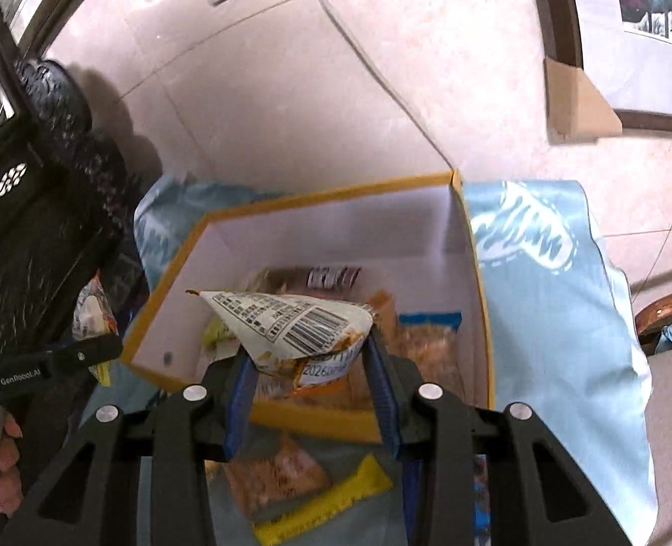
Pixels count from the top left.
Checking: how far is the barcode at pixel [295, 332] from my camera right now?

10.1 centimetres

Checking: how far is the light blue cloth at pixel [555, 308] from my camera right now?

26.2 centimetres

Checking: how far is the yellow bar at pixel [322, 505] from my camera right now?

20.7 centimetres

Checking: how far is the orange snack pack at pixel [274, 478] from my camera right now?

22.9 centimetres

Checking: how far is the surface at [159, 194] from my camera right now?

38.2 centimetres

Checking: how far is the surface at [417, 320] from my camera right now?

30.3 centimetres

